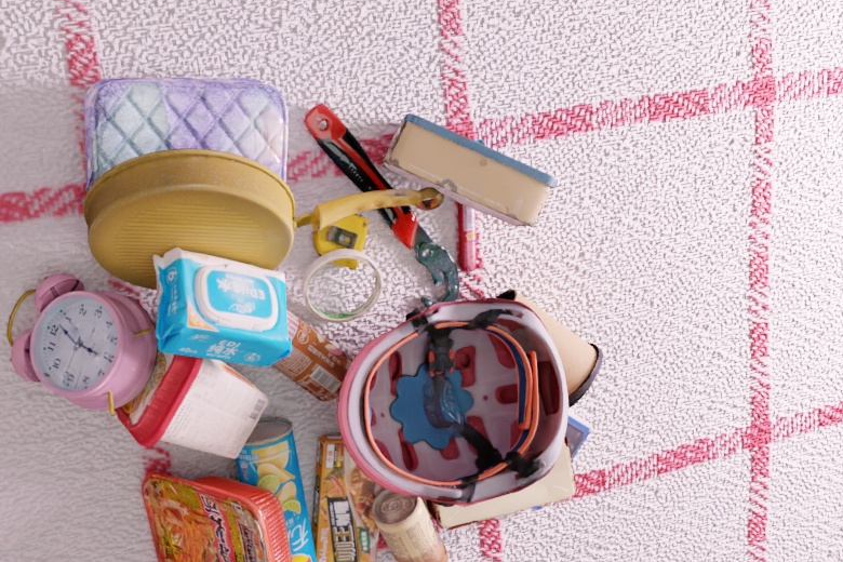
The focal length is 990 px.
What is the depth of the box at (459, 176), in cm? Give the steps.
Edge pixels: (393, 136), (542, 206)
True size ≈ 16.9 cm
Apparent size = √((542 - 393)² + (206 - 136)²) = 165 px
Distance = focal length · true size / apparent size = 990 · 16.9 / 165 = 101.4 cm
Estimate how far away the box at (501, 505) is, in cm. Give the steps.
Edge pixels: (440, 526), (571, 466)
True size ≈ 16.5 cm
Apparent size = √((571 - 440)² + (526 - 466)²) = 144 px
Distance = focal length · true size / apparent size = 990 · 16.5 / 144 = 113.4 cm
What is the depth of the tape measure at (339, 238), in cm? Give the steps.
Edge pixels: (312, 241), (365, 241)
True size ≈ 5.6 cm
Apparent size = 365 - 312 = 53 px
Distance = focal length · true size / apparent size = 990 · 5.6 / 53 = 104.6 cm
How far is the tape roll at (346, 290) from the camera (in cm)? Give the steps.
Edge pixels: (301, 285), (381, 285)
True size ≈ 8.5 cm
Apparent size = 381 - 301 = 80 px
Distance = focal length · true size / apparent size = 990 · 8.5 / 80 = 105.2 cm
